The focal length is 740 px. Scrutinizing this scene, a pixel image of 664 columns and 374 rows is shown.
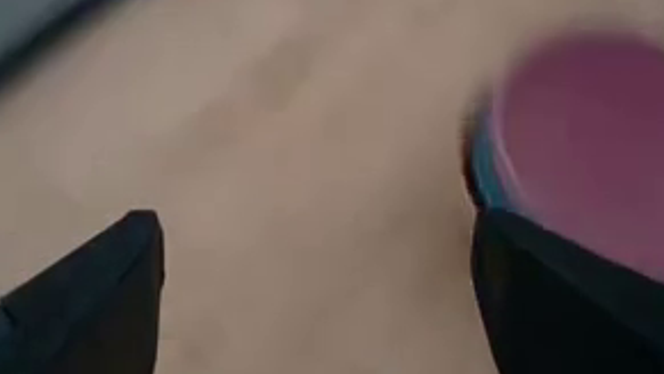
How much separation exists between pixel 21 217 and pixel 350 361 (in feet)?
0.789

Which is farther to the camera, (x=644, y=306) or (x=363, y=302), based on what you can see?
(x=363, y=302)

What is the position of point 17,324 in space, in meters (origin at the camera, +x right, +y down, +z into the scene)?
(-0.030, 0.013, 0.068)

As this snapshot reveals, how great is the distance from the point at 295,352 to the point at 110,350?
0.394 m

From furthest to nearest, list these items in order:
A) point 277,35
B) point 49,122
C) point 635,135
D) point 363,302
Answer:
point 277,35 → point 49,122 → point 363,302 → point 635,135

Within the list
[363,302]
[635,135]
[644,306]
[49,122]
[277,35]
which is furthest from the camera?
[277,35]

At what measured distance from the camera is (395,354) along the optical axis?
0.468 m

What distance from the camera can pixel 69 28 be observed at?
0.564 metres

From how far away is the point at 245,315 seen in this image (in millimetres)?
473

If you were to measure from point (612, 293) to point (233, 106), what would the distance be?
48.3cm

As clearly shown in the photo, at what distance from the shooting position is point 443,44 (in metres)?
0.588

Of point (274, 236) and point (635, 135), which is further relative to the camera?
point (274, 236)

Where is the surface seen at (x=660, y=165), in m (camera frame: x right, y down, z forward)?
(0.174, -0.013, 0.413)

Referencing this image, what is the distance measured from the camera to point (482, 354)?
472 millimetres

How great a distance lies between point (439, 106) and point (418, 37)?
67 millimetres

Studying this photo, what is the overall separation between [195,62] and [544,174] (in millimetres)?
286

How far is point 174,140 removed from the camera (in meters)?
0.530

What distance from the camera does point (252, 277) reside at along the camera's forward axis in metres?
0.485

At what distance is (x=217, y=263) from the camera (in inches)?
19.22

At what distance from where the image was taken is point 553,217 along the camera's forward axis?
0.397m

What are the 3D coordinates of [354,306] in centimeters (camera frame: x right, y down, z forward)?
(1.3, 7.5, 48.1)

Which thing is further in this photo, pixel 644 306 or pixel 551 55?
pixel 551 55

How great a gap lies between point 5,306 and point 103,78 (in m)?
0.512
